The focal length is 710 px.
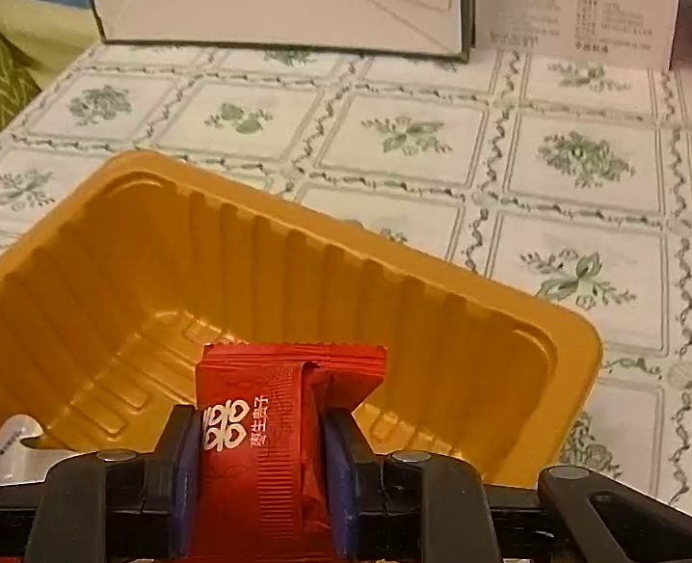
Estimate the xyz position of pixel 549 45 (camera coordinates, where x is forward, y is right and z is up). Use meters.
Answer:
(0.441, 0.136, 0.151)

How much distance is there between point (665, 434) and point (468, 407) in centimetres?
8.4

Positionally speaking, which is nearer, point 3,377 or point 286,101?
point 3,377

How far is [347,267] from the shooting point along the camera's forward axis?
258 millimetres

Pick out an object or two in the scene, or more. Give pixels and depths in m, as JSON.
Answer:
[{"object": "orange plastic tray", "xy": [225, 242], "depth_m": 0.287}, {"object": "red-wrapped candy", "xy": [273, 454], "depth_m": 0.129}]

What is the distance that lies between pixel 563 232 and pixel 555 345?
5.12 inches

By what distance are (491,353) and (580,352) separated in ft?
0.109

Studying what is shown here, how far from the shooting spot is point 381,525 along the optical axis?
0.097 meters

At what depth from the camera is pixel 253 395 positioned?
14.0cm

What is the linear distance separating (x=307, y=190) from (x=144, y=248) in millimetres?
99

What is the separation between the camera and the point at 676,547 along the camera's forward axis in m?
0.076

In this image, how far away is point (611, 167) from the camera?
366mm

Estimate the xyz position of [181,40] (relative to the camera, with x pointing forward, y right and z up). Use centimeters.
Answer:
(48.7, -11.5, 17.2)

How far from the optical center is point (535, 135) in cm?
38.9

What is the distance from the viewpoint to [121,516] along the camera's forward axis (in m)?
0.089

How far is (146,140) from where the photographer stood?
1.357 feet

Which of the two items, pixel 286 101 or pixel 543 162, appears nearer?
pixel 543 162
